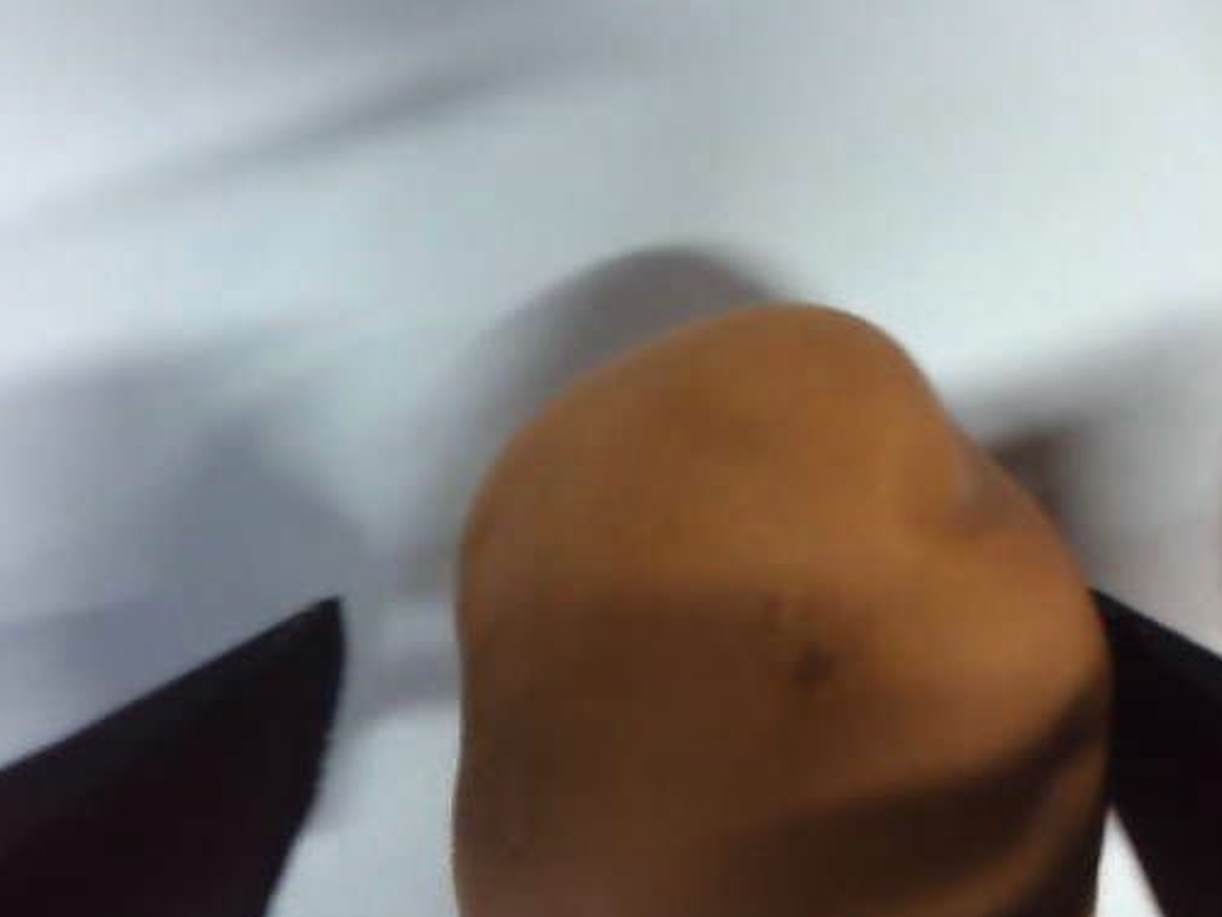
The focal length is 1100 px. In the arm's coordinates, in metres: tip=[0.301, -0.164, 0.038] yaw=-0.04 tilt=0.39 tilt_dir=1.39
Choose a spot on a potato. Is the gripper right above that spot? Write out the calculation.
Potato: pixel (784, 652)
Spot straight below the gripper: (708, 632)
Error right in the picture ≈ 0.004 m
Error up in the picture ≈ 0.005 m
Picture right, in the arm's axes = (cos(yaw), sin(yaw)) = (cos(-0.04), sin(-0.04)) = (0.999, -0.040)
Picture up, in the arm's axes = (-sin(yaw), cos(yaw)) = (0.040, 0.999)
Move = error right * picture right + error up * picture up = 0.004 * (0.999, -0.040) + 0.005 * (0.040, 0.999) = (0.004, 0.005) m
Goal = tip + move = (0.301, -0.164) + (0.004, 0.005) = (0.305, -0.159) m
Length of the move = sqrt(0.004^2 + 0.005^2) = 0.006 m
Lined up (within 0.02 m)? 0.006 < 0.02, so yes
